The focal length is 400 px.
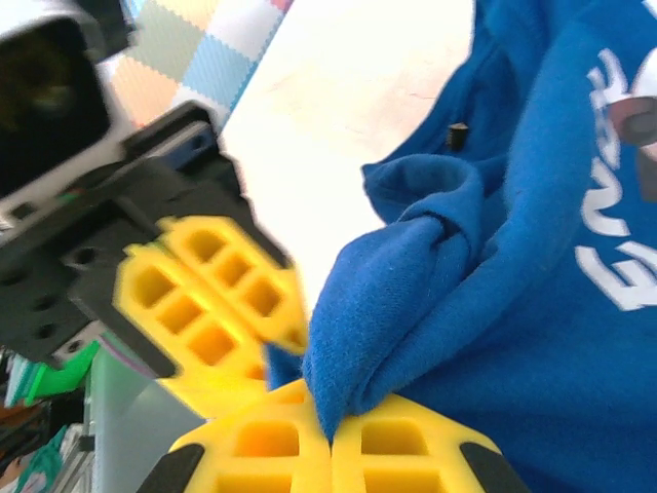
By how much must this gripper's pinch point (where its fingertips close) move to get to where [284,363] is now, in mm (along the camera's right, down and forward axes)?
(-12, -3, 19)

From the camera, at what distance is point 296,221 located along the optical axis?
0.41 meters

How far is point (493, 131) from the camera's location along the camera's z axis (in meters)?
0.25

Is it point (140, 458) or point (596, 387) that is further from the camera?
point (140, 458)

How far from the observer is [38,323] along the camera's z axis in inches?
5.04

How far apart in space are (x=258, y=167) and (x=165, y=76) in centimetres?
24.9

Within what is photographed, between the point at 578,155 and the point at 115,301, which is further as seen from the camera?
the point at 578,155

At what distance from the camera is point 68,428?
1.32 meters

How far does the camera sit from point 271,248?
12.7 centimetres

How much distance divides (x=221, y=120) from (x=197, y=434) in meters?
0.69

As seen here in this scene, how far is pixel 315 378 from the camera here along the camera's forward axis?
72mm

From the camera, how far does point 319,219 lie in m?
0.38

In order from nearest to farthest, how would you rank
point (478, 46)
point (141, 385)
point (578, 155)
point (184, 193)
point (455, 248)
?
1. point (455, 248)
2. point (184, 193)
3. point (578, 155)
4. point (478, 46)
5. point (141, 385)

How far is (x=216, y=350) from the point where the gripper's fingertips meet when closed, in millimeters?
41

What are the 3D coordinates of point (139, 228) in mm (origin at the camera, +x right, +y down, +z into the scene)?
(-58, -6, 126)

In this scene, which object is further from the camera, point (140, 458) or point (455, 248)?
point (140, 458)

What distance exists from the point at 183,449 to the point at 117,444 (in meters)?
0.70

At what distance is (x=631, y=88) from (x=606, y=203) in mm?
56

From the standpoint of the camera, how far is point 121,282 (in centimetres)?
11.2

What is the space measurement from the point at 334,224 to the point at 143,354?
26.8cm

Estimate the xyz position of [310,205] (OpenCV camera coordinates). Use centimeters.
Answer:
(-1.3, -4.1, 39.8)

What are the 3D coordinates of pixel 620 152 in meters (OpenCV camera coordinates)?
(0.132, -0.042, 0.177)

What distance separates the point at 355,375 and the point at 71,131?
10.1cm

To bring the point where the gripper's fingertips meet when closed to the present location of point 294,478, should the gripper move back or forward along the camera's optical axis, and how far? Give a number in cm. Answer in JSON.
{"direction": "back", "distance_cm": 3.6}

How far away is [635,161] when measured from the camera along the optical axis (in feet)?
0.57

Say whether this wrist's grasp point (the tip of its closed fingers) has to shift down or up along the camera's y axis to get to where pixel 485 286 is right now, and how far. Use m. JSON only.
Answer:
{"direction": "up", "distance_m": 0.025}

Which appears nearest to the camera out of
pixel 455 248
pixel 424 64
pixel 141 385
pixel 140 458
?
pixel 455 248
